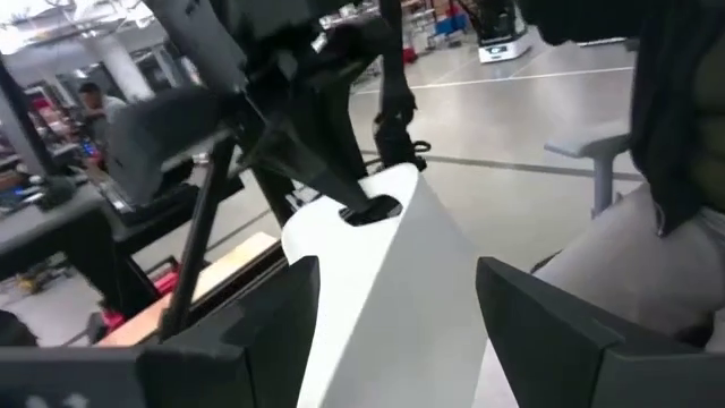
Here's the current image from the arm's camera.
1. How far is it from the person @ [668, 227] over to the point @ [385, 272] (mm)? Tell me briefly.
Best guess: 651 mm.
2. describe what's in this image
A wrist camera view in a workshop-like space shows dark gripper fingers around a white curved object with a hole near its top, with black robotic equipment behind it and a seated person on the right.
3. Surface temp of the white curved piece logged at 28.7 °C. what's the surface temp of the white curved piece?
28.7 °C
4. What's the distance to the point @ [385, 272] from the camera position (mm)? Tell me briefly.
Its depth is about 150 mm.
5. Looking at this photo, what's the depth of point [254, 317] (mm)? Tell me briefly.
I'd estimate 68 mm.
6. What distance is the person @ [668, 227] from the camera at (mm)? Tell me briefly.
I'd say 588 mm.
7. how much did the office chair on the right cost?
Can't tell from the photo.
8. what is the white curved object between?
It's between the two dark gripper fingers.
